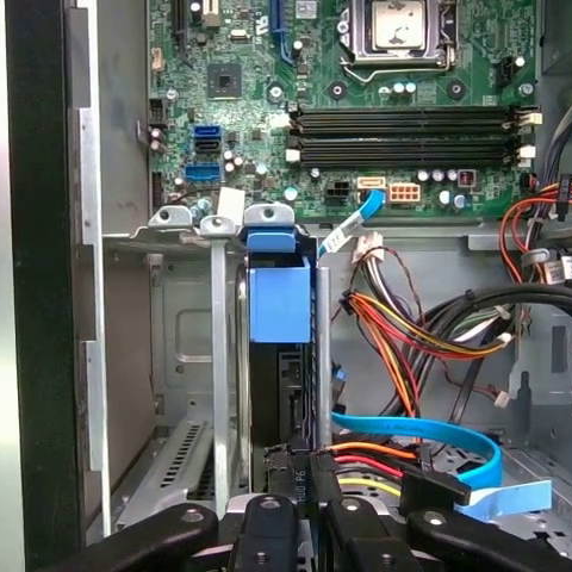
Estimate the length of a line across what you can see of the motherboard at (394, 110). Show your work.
Physical size ≈ 23.9 cm
Endpoints: (149, 110), (536, 110)
Size in the image = 536 - 149 = 387 px
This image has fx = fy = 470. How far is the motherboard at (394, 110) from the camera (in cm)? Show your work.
Distance from the camera = focal length · physical size / size in the image = 470 · 23.9 / 387 = 29.0 cm
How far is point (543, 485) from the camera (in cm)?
12.8
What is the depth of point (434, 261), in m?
0.315
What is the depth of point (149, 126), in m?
0.299
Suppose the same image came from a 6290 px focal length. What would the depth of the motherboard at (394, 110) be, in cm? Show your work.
Distance from the camera = focal length · physical size / size in the image = 6290 · 23.9 / 387 = 388.5 cm
